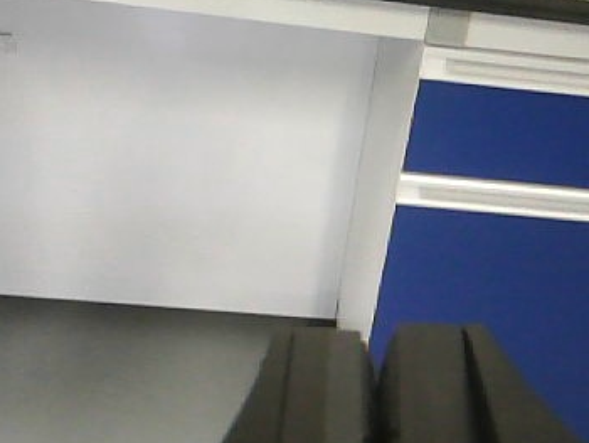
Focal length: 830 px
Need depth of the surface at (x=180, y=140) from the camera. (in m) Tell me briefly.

The surface at (x=180, y=140) lies at roughly 1.24m from the camera.

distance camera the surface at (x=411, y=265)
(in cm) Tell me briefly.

The camera is separated from the surface at (x=411, y=265) by 92cm.

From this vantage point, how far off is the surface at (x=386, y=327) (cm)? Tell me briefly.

The estimated depth of the surface at (x=386, y=327) from the camera is 97cm.

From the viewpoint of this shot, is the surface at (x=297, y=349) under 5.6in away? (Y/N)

Y

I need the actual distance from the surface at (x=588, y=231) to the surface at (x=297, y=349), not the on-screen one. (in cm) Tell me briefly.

The surface at (x=297, y=349) lies at a distance from the surface at (x=588, y=231) of about 85cm.

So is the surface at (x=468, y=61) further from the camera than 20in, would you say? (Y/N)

Y

